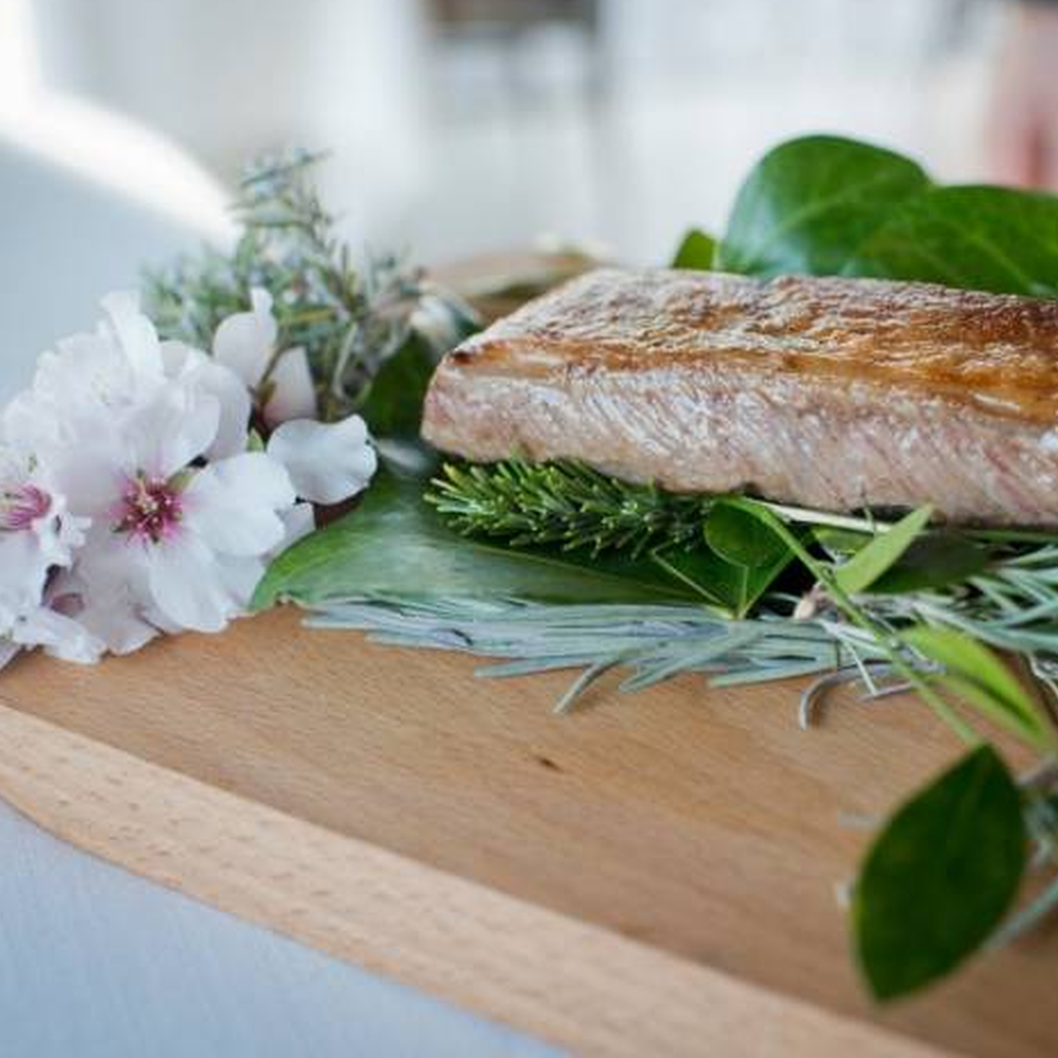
Camera distance of the browned meat crust?
1: 26.4 in
2: 16.1 in
3: 9.9 in
4: 43.2 in
2

How far does the camera sit from the small white flower at 169,522?
1: 10.7 in
2: 16.4 in
3: 4.5 in
4: 6.9 in
2

Could you figure out which of the green leaf at 444,563 and the ivy-shaped leaf at 999,242 is farther away?
1: the green leaf
2: the ivy-shaped leaf
2

